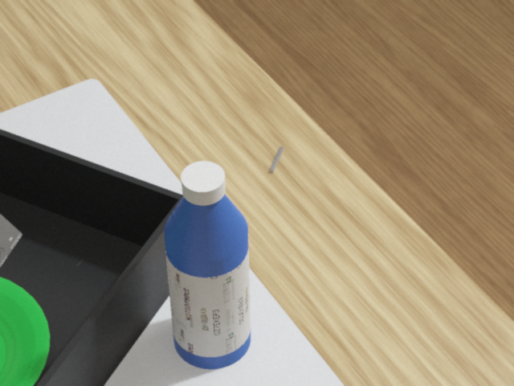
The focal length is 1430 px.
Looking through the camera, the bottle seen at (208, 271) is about 999 mm away.
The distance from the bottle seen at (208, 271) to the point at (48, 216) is 238 mm.
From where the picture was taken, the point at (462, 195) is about 2325 mm away.
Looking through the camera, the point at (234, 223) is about 995 mm away.
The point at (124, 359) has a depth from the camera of 1085 mm.
